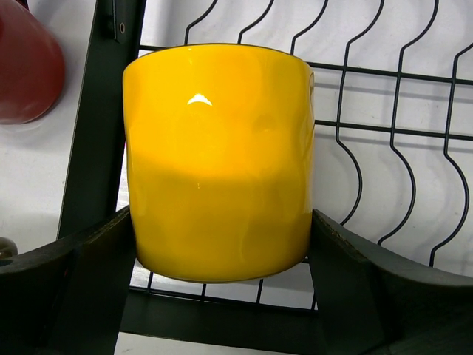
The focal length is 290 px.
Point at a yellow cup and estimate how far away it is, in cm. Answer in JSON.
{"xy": [219, 120], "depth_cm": 9.8}
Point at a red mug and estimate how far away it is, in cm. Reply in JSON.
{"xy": [32, 59], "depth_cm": 17.9}
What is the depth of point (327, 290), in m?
0.11
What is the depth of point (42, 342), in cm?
7.4
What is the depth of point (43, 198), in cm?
21.6
